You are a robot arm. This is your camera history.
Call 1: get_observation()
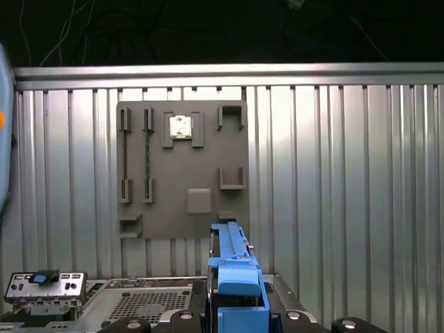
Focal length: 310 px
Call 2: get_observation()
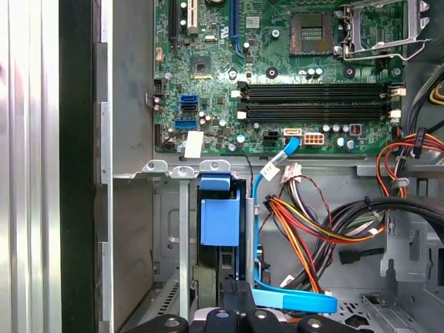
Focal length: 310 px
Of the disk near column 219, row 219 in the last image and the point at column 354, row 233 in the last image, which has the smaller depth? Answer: The disk near column 219, row 219 in the last image.
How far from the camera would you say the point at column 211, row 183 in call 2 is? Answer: Estimated at 16.5cm.
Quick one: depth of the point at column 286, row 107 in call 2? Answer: Close to 30.0cm.
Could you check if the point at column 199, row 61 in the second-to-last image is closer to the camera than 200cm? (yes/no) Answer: Yes.
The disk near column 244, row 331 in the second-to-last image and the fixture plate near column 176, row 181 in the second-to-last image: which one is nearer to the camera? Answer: Looks like the disk.
